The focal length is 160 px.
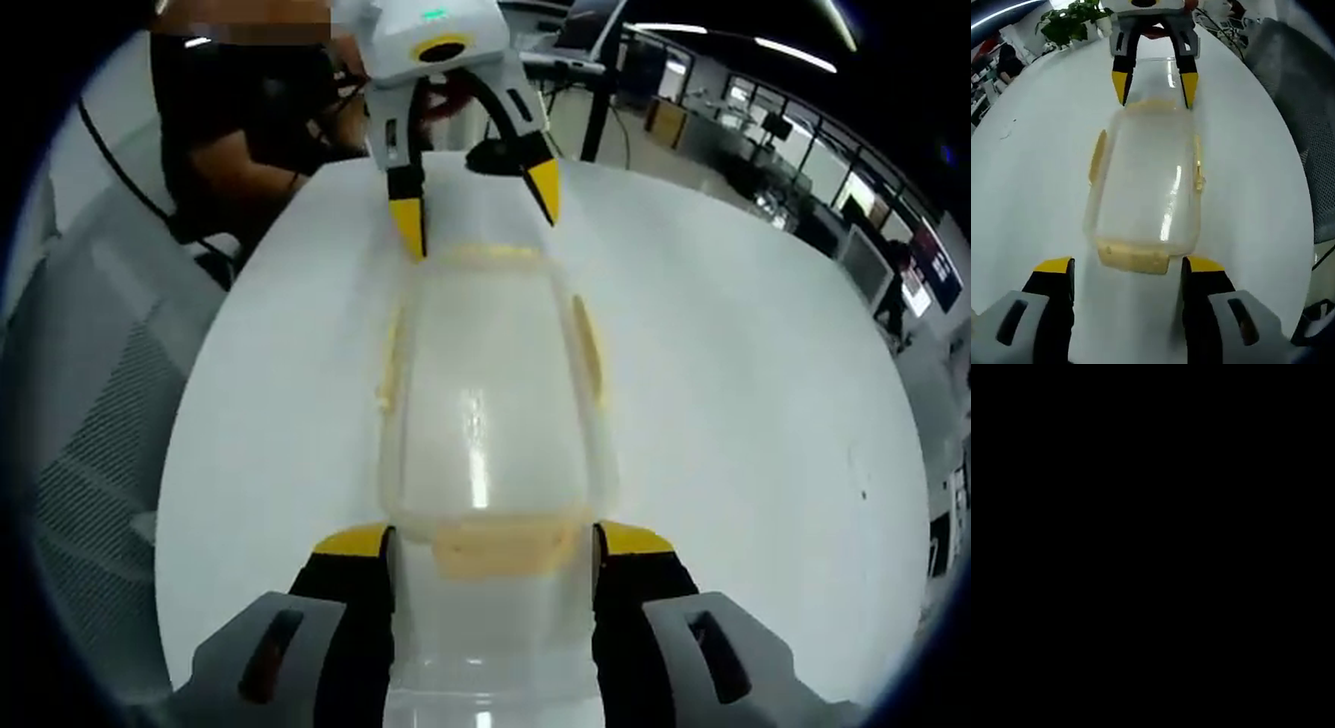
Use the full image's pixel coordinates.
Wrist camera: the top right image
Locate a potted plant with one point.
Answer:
(1067, 22)

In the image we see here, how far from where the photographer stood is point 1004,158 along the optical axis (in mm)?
240

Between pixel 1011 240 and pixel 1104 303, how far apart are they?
17.3 cm

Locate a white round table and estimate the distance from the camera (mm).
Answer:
(1018, 174), 207 mm

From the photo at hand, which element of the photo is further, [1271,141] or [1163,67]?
[1163,67]

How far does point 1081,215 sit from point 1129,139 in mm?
108

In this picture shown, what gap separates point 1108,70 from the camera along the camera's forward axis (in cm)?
30.1

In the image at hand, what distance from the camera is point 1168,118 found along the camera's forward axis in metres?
0.201

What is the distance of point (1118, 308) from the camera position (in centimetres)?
11.6

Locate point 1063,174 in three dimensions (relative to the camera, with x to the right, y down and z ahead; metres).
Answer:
(-0.118, -0.010, 0.189)

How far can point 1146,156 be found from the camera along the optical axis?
181 millimetres

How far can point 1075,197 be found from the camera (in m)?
0.172

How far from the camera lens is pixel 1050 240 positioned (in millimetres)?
153

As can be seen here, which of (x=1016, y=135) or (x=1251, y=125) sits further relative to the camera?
(x=1016, y=135)

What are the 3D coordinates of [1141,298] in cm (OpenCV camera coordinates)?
(-0.8, 10.7, 12.0)

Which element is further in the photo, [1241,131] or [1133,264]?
[1241,131]

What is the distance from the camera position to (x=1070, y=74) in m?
0.351

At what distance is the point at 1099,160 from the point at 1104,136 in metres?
0.037

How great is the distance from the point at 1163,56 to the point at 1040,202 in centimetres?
39.6
